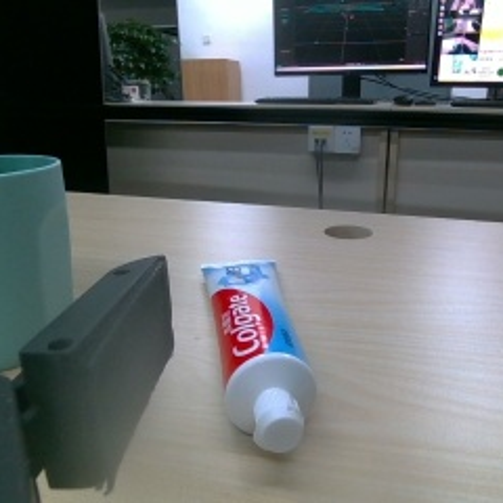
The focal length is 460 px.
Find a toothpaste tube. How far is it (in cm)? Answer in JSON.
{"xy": [267, 372], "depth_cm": 17.9}
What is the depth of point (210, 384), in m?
0.223
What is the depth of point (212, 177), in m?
1.620
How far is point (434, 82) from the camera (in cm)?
167.9
